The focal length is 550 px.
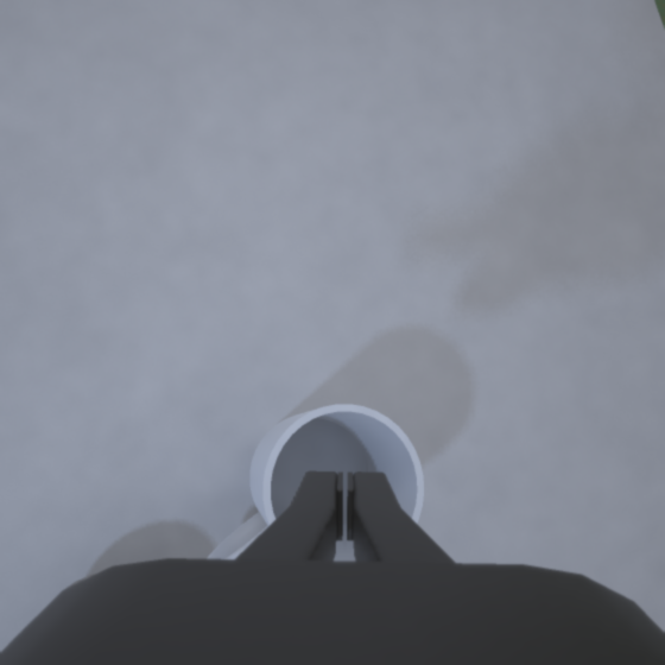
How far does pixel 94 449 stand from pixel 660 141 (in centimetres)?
42.3

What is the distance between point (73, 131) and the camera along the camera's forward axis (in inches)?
12.11

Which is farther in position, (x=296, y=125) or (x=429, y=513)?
(x=296, y=125)

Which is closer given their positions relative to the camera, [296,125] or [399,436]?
[399,436]

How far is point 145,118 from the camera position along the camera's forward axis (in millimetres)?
318

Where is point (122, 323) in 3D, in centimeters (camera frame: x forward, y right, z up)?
(29.4, -11.2, 0.5)

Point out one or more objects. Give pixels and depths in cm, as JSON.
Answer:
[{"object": "mug", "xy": [325, 451], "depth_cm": 30.0}]

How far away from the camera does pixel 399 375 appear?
1.053 feet

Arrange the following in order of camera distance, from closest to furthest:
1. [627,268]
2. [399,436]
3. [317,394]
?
[399,436], [317,394], [627,268]

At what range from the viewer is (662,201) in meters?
0.386

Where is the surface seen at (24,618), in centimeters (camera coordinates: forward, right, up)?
(25.9, -14.5, -13.4)

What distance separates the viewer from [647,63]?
16.02 inches

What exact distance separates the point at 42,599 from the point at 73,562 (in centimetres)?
2.0

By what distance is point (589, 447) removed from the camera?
0.338 m

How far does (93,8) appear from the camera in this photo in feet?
1.062

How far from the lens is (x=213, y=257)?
12.24 inches

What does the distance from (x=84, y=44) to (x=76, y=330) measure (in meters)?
0.168

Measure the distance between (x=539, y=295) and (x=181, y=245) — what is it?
0.222m
